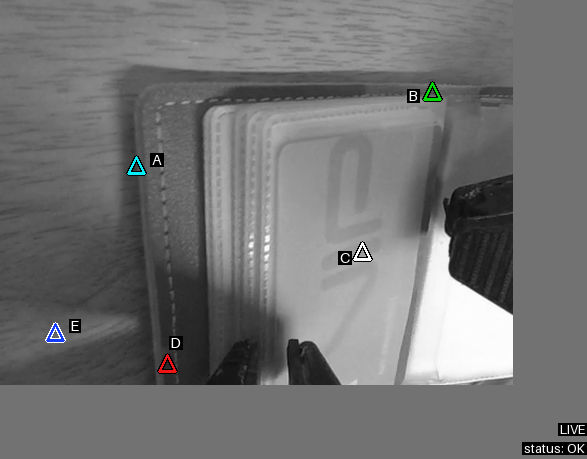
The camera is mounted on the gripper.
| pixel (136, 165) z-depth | 3 inches |
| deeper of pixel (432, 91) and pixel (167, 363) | pixel (432, 91) |
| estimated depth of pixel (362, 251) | 4 inches |
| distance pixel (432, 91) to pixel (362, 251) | 2 inches |
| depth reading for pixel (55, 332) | 3 inches |
